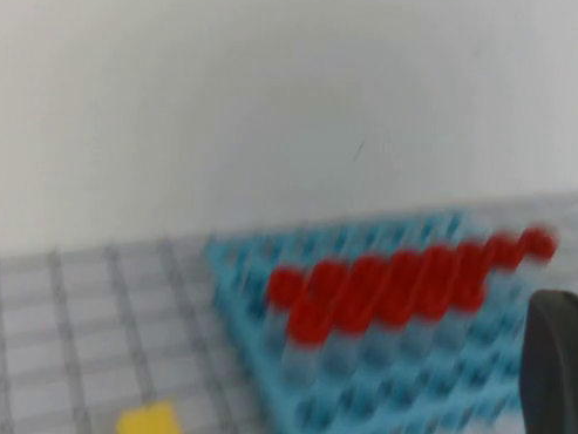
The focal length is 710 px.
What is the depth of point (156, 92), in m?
0.62
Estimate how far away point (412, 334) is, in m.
0.53
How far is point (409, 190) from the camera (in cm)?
80.7
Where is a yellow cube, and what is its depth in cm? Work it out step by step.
Position in the image: (163, 416)
Endpoints: (120, 417), (176, 417)
Size in pixels = 176 − 120 = 56 px
Physical size ≈ 3.6 cm
Distance from the camera = focal length × physical size / size in pixels = 710 × 3.6 / 56 = 45.6 cm
